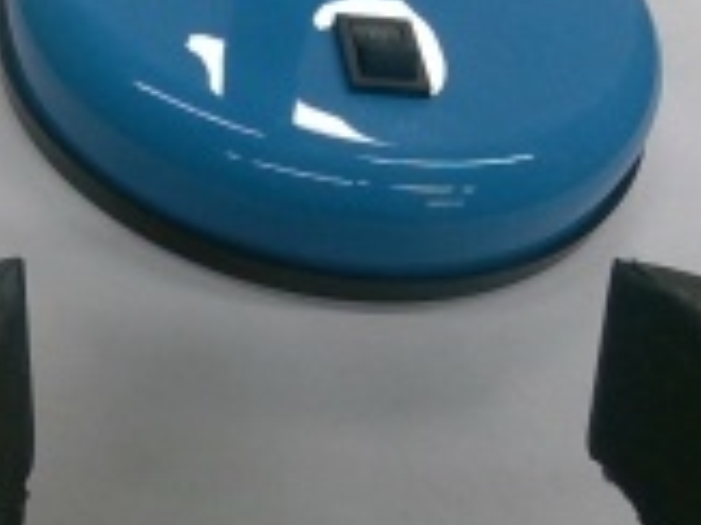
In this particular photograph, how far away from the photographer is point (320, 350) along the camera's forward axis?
161 mm

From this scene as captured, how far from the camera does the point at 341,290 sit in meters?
0.167

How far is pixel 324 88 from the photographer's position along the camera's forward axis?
16.8cm

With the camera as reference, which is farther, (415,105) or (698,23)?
(698,23)

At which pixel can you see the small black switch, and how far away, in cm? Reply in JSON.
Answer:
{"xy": [380, 49], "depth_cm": 17.6}

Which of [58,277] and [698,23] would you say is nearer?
[58,277]

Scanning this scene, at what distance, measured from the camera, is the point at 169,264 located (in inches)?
6.48

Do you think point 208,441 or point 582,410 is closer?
point 208,441

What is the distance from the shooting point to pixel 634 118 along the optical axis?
191mm

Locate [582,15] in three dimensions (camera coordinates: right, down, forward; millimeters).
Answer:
(47, -51, 203)

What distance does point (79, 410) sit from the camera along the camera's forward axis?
141 mm

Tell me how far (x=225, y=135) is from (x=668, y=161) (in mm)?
110

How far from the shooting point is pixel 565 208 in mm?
179

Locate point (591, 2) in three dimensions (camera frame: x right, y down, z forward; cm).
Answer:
(4.9, -5.4, 20.7)

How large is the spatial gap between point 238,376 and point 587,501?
0.196ft

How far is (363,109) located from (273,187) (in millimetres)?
22

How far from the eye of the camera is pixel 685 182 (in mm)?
217
